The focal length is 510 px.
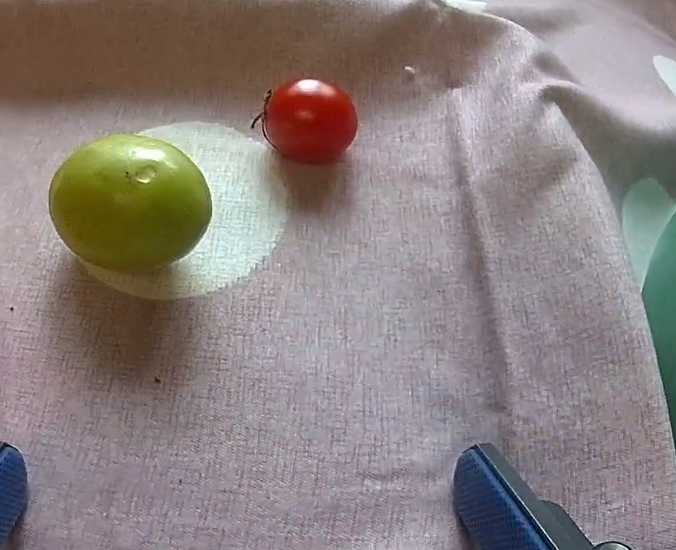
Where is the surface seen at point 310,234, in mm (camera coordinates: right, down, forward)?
(-8, -12, 148)

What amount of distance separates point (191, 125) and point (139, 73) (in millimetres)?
32

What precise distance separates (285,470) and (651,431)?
85mm

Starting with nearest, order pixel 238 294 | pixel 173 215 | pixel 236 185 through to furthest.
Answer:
pixel 173 215
pixel 238 294
pixel 236 185

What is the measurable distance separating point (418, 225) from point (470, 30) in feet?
0.30

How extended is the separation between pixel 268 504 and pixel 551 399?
68 millimetres

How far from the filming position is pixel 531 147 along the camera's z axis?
0.15 meters

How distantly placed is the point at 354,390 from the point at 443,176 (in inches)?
2.92

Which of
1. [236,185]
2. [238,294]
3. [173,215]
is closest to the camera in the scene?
[173,215]

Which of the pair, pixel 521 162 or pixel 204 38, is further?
pixel 204 38

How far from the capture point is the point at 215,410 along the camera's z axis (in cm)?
11.4

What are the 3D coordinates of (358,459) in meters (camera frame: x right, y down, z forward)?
(0.006, 0.042, 0.112)

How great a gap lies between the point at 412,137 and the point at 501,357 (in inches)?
3.29

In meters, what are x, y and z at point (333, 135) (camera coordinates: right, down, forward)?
(-0.001, -0.043, 0.154)

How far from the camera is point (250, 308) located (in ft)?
0.43

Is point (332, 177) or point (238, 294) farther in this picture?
point (332, 177)

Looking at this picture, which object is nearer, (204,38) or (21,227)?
(21,227)

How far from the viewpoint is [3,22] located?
0.507 feet

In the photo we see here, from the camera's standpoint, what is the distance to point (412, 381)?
4.83 inches

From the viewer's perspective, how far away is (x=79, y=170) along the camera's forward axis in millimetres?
110

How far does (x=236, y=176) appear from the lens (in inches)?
6.17

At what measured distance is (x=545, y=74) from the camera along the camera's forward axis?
0.549ft

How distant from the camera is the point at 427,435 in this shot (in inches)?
4.50
